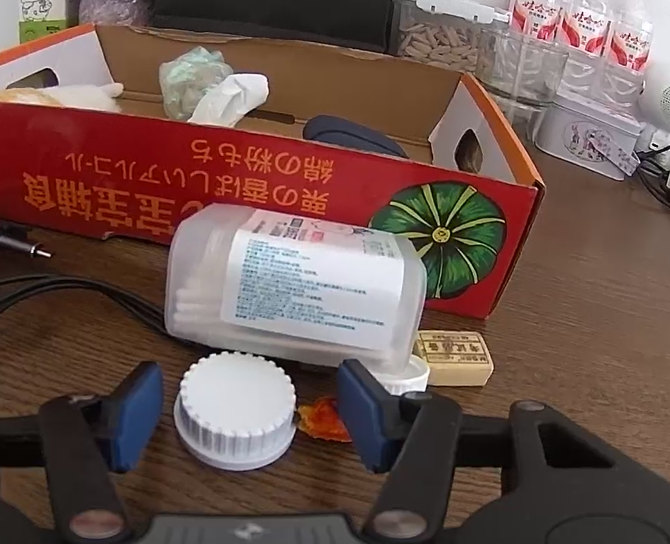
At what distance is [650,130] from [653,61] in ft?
0.28

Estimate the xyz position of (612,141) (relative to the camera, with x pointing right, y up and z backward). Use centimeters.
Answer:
(28.8, 12.7, -45.9)

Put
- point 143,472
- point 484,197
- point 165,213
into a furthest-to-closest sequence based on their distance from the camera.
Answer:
point 165,213
point 484,197
point 143,472

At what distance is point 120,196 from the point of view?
0.22 m

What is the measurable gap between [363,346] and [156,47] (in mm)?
356

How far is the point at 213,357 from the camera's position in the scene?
167mm

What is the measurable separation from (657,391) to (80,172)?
0.994 feet

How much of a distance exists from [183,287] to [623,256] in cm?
31.5

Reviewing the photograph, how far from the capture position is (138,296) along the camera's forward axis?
204mm

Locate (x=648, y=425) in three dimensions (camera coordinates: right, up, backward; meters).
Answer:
(0.148, -0.071, -0.199)

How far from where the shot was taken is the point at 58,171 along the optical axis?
21.6cm

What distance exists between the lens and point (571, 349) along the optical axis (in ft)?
0.78

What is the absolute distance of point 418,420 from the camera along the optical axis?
90 millimetres

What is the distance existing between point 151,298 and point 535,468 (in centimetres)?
18.2

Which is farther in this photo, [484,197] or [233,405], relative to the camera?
[484,197]

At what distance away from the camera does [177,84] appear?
0.35 meters

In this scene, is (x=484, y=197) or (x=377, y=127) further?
(x=377, y=127)

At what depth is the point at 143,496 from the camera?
0.14 meters

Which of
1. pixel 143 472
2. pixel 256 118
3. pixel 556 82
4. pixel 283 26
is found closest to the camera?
pixel 143 472

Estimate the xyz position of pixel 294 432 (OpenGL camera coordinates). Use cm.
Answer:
(-1.2, -5.3, -16.5)

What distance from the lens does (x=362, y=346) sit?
0.528 ft

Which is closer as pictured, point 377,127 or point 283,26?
point 377,127
